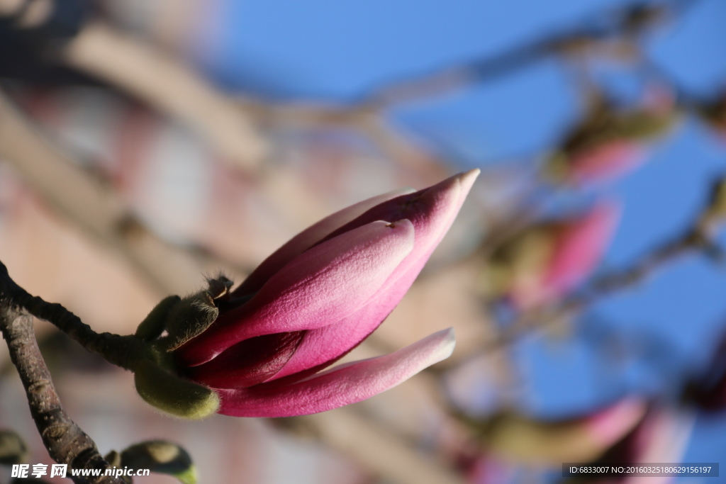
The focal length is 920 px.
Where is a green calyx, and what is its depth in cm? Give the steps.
Position in the image: (184, 314)
Opposite edges: (143, 339), (232, 284)
Apparent size = sqrt((232 - 143)^2 + (339 - 284)^2) = 105 px
Physical size ≈ 2.1 cm
Depth = focal length * physical size / apparent size = 920 * 2.1 / 105 = 18.4 cm
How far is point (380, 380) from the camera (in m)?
0.185
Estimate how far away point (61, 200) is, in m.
0.326
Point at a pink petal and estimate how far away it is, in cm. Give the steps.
Position in the image: (312, 290)
Opposite edges: (179, 359), (412, 233)
Apparent size = sqrt((412 - 179)^2 + (359 - 233)^2) = 265 px
Physical size ≈ 5.2 cm
Depth = focal length * physical size / apparent size = 920 * 5.2 / 265 = 18.1 cm
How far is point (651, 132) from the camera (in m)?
0.391
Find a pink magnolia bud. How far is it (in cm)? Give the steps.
Position in the image: (327, 309)
Opposite edges: (220, 404), (477, 174)
Apparent size = sqrt((477 - 220)^2 + (404 - 174)^2) = 345 px
Physical size ≈ 7.1 cm
Depth = focal length * physical size / apparent size = 920 * 7.1 / 345 = 18.9 cm
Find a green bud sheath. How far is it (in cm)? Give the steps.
Position in the image: (174, 392)
Opposite edges: (134, 373), (215, 412)
Apparent size = sqrt((215 - 134)^2 + (412 - 373)^2) = 90 px
Physical size ≈ 1.7 cm
Depth = focal length * physical size / apparent size = 920 * 1.7 / 90 = 17.4 cm
